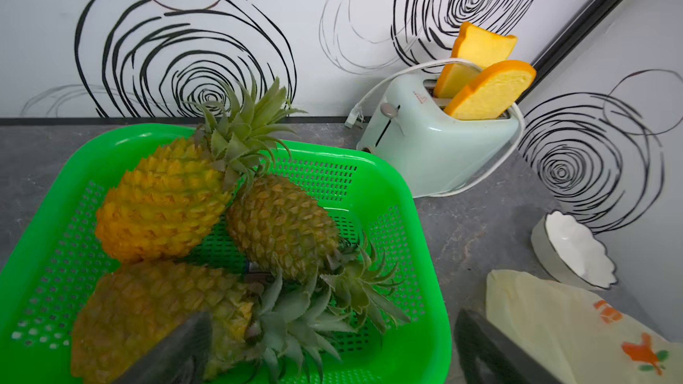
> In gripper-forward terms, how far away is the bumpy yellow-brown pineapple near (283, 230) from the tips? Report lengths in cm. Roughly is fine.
The bumpy yellow-brown pineapple near (283, 230) is 16 cm ahead.
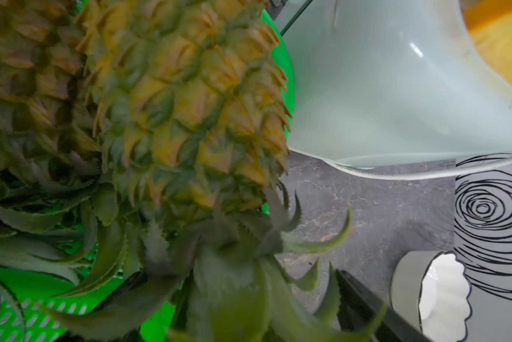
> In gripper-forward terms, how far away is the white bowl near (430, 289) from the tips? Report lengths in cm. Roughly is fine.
The white bowl near (430, 289) is 15 cm ahead.
